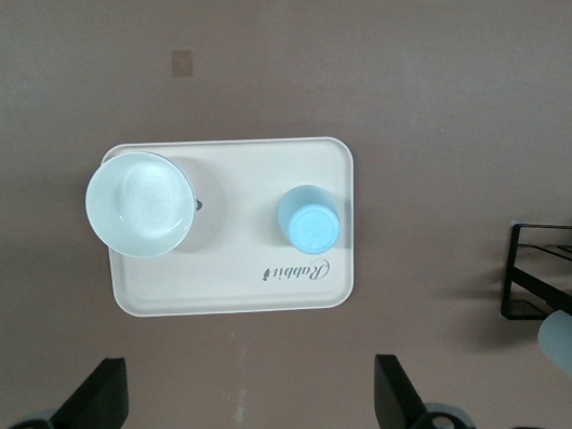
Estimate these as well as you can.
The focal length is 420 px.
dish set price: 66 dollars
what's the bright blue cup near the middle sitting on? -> a white tray
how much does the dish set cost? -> the dish set costs 66 dollars.
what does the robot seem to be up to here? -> it looks like it's moving or arranging dishes between a tray and a rack.
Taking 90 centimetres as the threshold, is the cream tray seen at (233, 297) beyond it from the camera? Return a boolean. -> False
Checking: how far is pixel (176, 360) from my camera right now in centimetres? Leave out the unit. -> 56
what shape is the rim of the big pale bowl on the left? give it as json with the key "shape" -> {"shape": "round"}
